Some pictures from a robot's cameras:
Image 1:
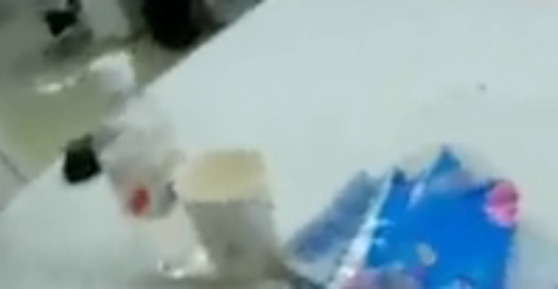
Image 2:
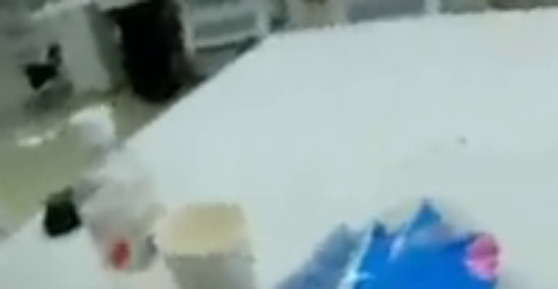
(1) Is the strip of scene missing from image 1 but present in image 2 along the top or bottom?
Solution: Top.
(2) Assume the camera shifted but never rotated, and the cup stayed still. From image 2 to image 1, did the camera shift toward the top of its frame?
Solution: No.
